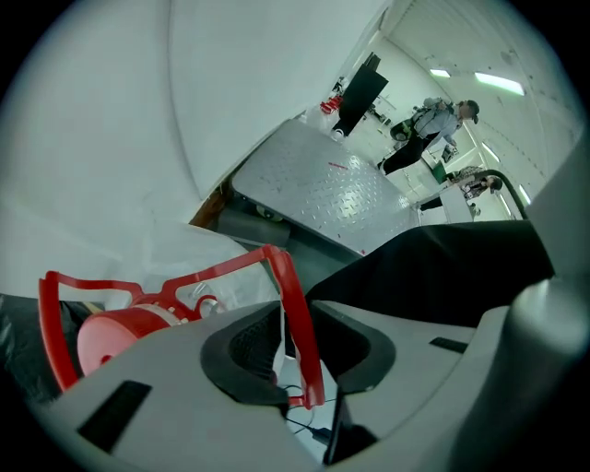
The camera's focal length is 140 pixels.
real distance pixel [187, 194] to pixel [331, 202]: 50.5cm
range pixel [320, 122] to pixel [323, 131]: 8.3cm
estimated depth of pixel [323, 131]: 103.4cm
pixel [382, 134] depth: 288.6cm
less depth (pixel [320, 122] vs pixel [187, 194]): Pixel [187, 194]
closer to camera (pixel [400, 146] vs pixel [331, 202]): Pixel [331, 202]
